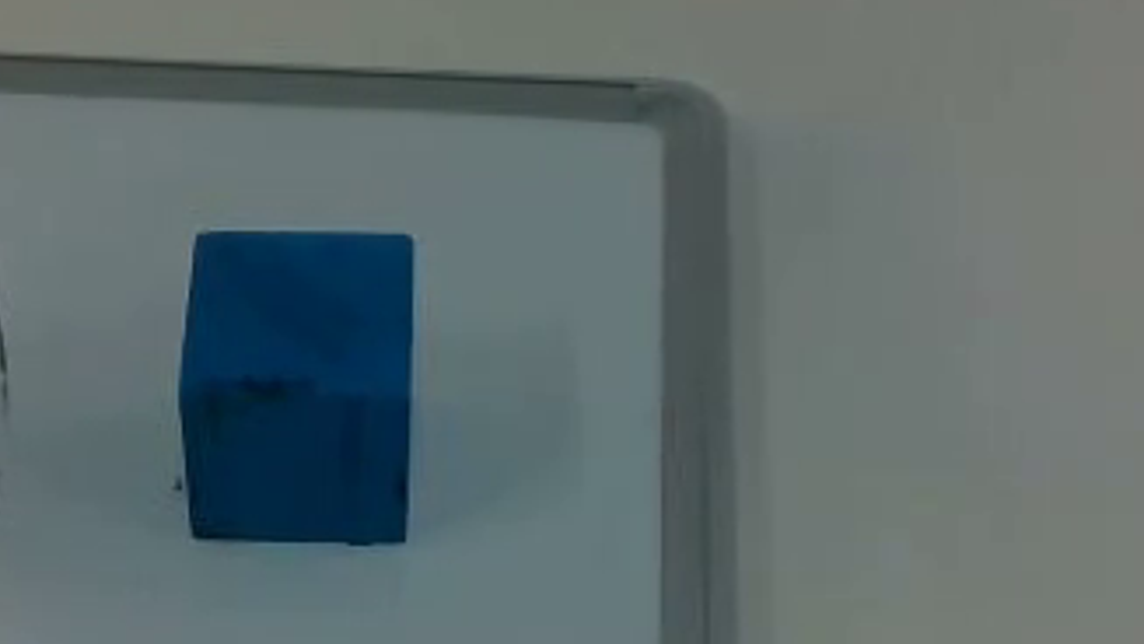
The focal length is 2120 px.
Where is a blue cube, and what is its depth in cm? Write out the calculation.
Location: (302, 316)
Edge pixels: (291, 542), (299, 234)
Size in pixels = √((299 − 291)² + (542 − 234)²) = 308 px
Actual size ≈ 6.8 cm
Distance from the camera = focal length × actual size / size in pixels = 2120 × 6.8 / 308 = 46.8 cm
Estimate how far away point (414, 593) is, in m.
0.466
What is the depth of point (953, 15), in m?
0.607
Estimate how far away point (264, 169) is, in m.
0.561
